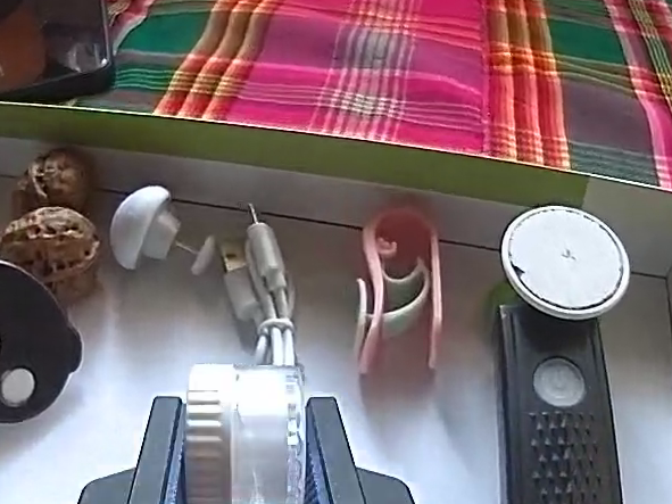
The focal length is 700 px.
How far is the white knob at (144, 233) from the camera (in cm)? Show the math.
Actual size ≈ 2.0 cm
Edge pixels: (131, 193), (153, 260)
Size in the image = √((153 - 131)² + (260 - 193)²) = 71 px
Distance = focal length × actual size / size in the image = 700 × 2.0 / 71 = 19.7 cm
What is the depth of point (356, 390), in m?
0.176
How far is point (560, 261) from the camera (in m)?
0.158
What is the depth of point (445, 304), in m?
0.191
